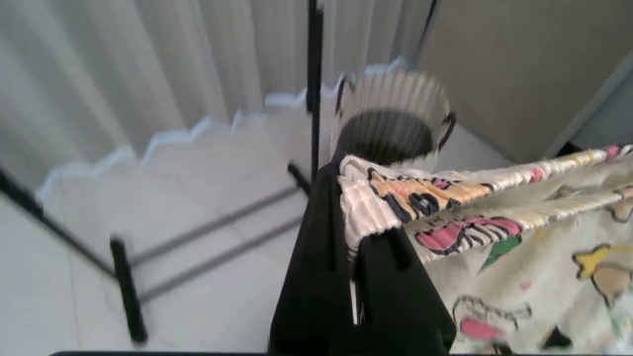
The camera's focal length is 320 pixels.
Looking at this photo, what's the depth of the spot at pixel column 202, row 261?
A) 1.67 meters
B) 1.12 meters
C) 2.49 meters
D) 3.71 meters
B)
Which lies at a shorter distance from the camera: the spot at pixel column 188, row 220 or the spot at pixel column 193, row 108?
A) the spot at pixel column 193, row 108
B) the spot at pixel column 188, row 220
B)
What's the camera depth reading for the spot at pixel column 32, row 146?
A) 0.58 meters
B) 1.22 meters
B)
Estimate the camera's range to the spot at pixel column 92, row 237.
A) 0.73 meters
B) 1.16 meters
B)
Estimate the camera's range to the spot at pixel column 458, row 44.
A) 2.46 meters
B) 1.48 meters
B)
